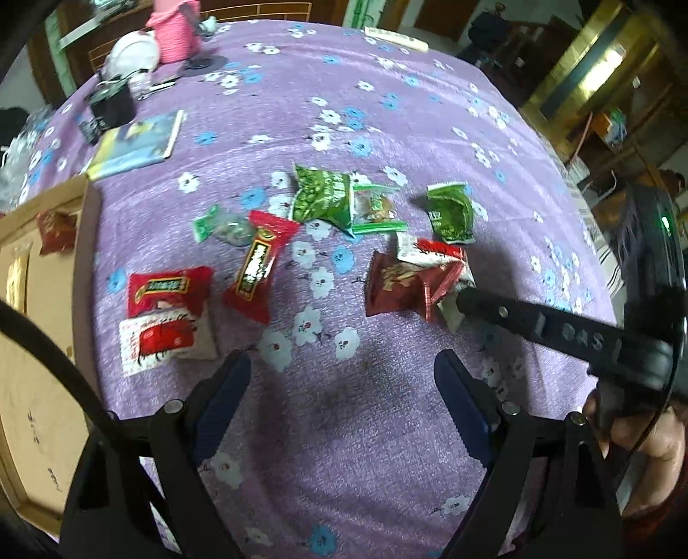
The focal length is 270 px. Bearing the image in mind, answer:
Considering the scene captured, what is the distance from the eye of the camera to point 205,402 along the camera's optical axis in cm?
7.2

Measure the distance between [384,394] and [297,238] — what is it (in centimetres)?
12.5

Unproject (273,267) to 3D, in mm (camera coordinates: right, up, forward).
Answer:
(-44, 11, 167)

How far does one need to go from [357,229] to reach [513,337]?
0.564ft

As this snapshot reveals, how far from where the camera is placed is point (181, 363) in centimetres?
14.3

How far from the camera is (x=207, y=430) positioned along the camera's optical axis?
0.066 meters

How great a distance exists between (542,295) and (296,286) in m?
0.258

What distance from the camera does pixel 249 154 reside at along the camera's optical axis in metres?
0.205

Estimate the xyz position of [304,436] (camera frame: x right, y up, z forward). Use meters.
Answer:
(-0.023, -0.095, 0.144)

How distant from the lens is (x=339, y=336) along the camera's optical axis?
173 millimetres

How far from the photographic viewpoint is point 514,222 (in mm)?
257

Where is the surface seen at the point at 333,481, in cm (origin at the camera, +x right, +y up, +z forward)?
(-0.5, -12.7, 13.5)

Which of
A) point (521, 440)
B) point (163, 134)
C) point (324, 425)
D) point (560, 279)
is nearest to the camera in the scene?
point (521, 440)

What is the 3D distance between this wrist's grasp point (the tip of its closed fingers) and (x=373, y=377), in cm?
5.1

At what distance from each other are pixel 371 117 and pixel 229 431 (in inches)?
13.02

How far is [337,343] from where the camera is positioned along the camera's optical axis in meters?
0.171

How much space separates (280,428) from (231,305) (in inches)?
3.34

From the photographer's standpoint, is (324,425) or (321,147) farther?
(321,147)

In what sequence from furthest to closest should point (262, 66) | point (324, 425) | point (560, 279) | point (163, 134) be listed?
point (262, 66) > point (560, 279) > point (163, 134) > point (324, 425)

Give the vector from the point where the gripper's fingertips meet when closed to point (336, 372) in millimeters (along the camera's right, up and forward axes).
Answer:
(-3, -22, 33)

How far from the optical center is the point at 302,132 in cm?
22.6

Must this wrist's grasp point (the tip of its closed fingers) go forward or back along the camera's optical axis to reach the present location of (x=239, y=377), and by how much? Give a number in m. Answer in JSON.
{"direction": "back", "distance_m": 0.034}

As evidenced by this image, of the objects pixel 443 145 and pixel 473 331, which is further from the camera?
pixel 443 145

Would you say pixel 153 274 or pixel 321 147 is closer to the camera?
pixel 153 274

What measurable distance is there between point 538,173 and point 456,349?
356mm

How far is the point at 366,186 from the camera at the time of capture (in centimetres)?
21.6

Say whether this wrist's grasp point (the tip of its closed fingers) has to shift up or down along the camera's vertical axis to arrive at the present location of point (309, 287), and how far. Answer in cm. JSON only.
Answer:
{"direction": "up", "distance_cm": 3.2}
